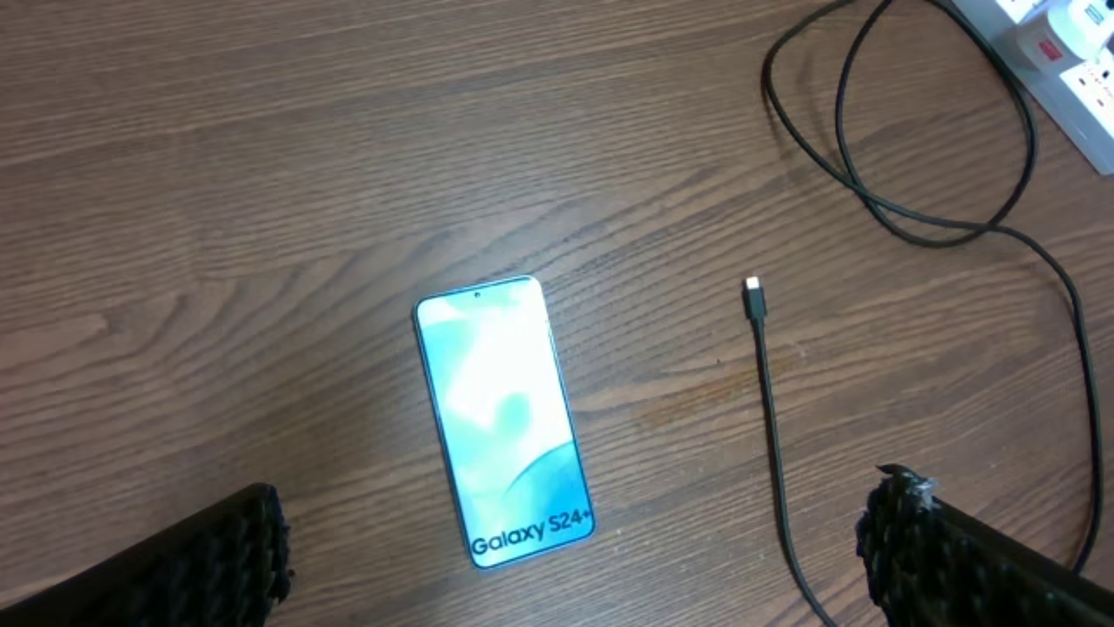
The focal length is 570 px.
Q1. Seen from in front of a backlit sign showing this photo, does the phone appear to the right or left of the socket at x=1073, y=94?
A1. left

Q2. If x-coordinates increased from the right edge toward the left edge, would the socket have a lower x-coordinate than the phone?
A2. yes

